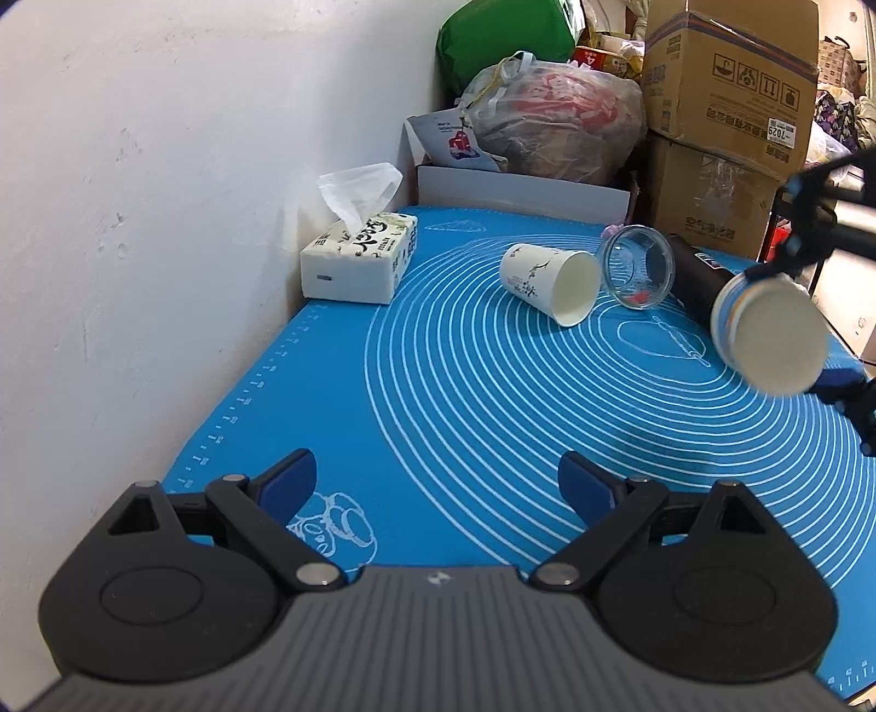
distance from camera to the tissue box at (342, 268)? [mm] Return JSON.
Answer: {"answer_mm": 364}
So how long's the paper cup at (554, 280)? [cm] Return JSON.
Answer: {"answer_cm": 9.4}
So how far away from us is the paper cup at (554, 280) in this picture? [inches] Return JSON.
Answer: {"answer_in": 12.8}
